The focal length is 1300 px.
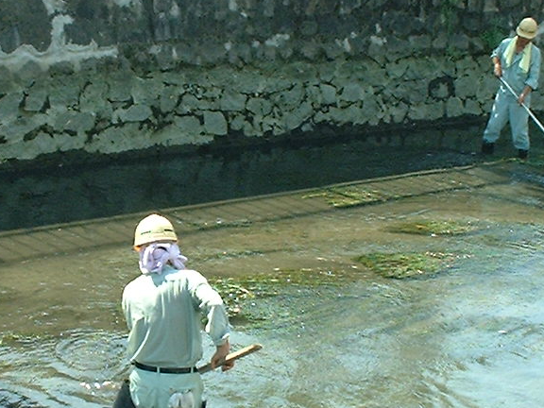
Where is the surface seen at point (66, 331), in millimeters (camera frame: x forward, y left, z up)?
(8715, 1387, -865)

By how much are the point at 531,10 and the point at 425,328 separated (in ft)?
30.5

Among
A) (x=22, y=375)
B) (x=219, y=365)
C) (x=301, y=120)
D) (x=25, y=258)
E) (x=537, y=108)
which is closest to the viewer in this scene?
(x=219, y=365)

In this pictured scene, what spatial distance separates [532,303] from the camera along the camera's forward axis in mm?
10106

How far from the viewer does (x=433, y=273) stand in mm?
10710

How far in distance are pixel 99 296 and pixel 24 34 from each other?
3.76 metres

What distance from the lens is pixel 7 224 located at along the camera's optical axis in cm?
1093

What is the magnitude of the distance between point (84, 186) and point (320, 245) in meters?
2.48

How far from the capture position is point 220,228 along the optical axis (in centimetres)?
1158

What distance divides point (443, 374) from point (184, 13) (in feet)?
20.7

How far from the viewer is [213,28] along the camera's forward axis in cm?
1396

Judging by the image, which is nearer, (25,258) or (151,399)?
(151,399)

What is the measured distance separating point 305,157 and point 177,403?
855 centimetres

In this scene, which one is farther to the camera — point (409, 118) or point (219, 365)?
point (409, 118)

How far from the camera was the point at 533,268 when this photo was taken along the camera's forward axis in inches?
435

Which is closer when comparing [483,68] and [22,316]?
[22,316]

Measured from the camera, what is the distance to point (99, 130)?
13.0 meters

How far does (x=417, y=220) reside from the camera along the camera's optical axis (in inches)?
489

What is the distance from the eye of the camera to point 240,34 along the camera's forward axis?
46.7ft

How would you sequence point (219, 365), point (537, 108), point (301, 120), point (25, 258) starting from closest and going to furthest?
point (219, 365) → point (25, 258) → point (301, 120) → point (537, 108)

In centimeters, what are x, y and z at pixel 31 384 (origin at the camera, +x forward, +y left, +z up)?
(778, 145, -109)

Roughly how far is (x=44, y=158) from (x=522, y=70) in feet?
18.4

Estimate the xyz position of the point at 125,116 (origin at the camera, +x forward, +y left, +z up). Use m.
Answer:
(13.20, 1.49, 0.89)
